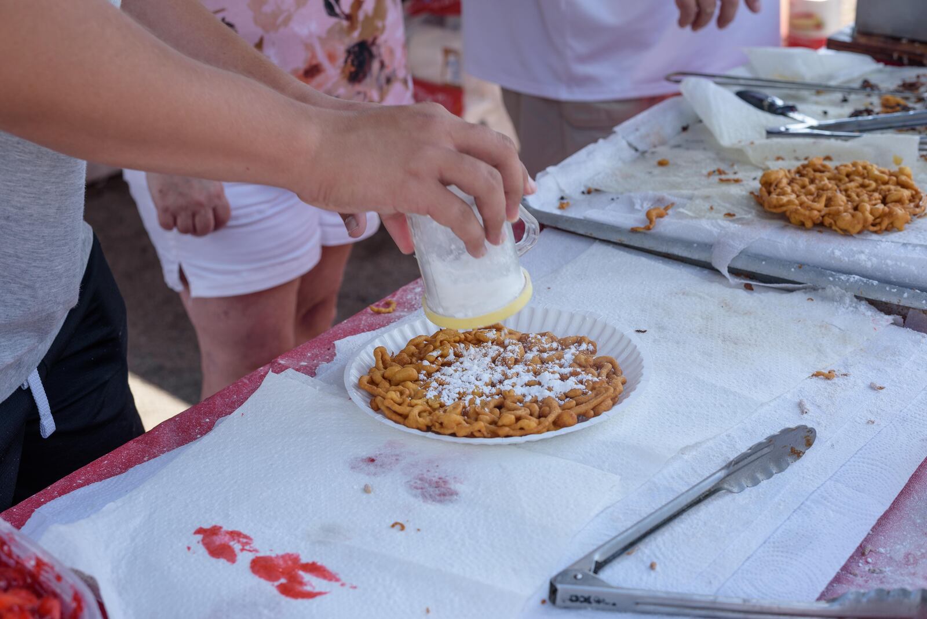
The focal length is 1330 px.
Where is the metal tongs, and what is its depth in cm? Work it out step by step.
Position in the image: (783, 84)
Edges: (667, 75), (919, 95)
Size in pixels = √((919 − 667)² + (95 − 75)²) = 253 px
Physical size ≈ 27.2 cm
Distance from the camera = focal length × physical size / size in pixels = 1330 × 27.2 / 253 = 143.0 cm
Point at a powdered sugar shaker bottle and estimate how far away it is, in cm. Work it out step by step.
Position in the image: (470, 275)
Edges: (418, 263), (529, 284)
Size in pixels = √((529 − 418)² + (284 − 263)²) = 113 px
Physical size ≈ 7.7 cm
Distance from the camera = focal length × physical size / size in pixels = 1330 × 7.7 / 113 = 90.6 cm
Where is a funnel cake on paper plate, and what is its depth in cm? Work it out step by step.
Position in the image: (493, 382)
Edges: (358, 383), (625, 380)
Size in pixels = √((625 − 358)² + (383 − 380)²) = 267 px
Physical size ≈ 19.5 cm
Distance from the camera = focal length × physical size / size in pixels = 1330 × 19.5 / 267 = 97.1 cm
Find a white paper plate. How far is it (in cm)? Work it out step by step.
Position in the image: (517, 323)
Edges: (345, 375), (642, 356)
Size in pixels = √((642 − 345)² + (375 − 356)²) = 298 px
Physical size ≈ 23.2 cm
Distance from the camera = focal length × physical size / size in pixels = 1330 × 23.2 / 298 = 103.5 cm
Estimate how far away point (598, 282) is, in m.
1.129
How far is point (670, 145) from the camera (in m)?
1.355
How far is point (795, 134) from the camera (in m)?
1.291
